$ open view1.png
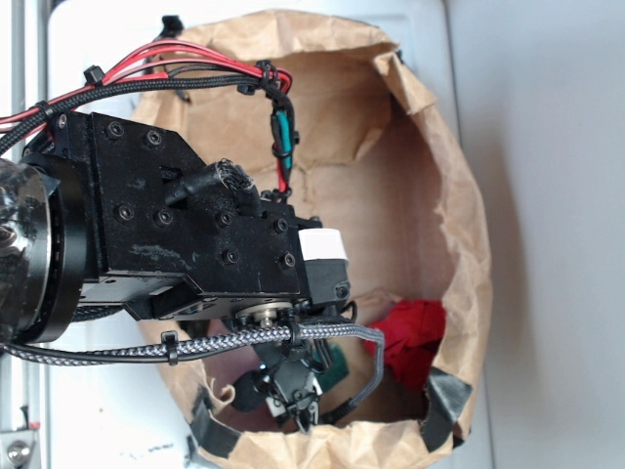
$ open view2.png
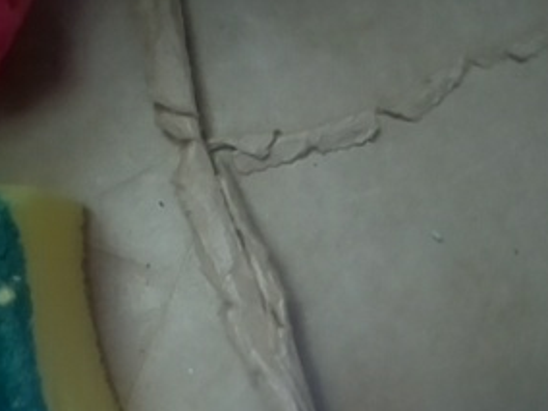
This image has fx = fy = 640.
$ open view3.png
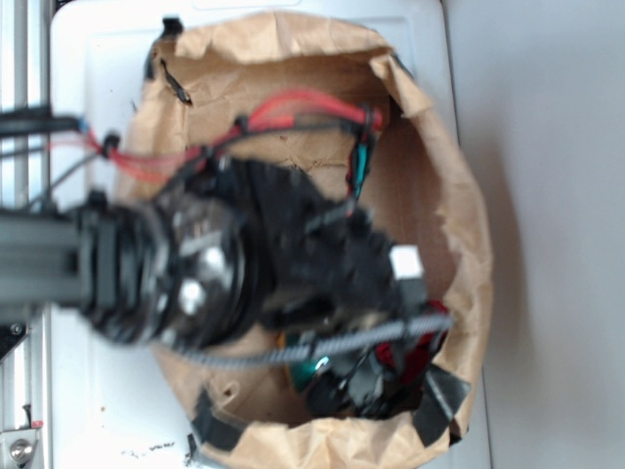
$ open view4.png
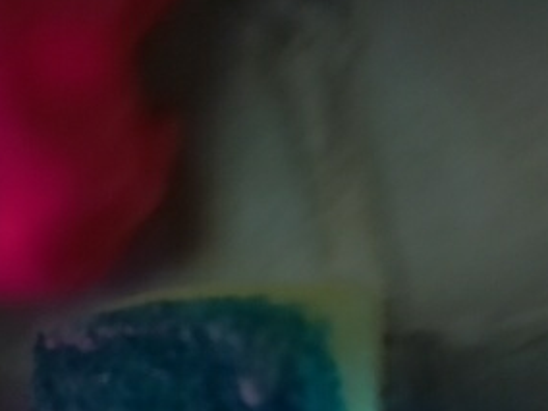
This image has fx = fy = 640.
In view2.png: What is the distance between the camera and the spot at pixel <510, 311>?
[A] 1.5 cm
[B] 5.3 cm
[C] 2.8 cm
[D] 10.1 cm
[D] 10.1 cm
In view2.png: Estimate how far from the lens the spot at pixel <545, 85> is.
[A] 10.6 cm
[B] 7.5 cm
[A] 10.6 cm
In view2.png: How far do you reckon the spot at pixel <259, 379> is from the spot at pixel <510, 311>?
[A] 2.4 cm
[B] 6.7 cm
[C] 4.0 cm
[C] 4.0 cm
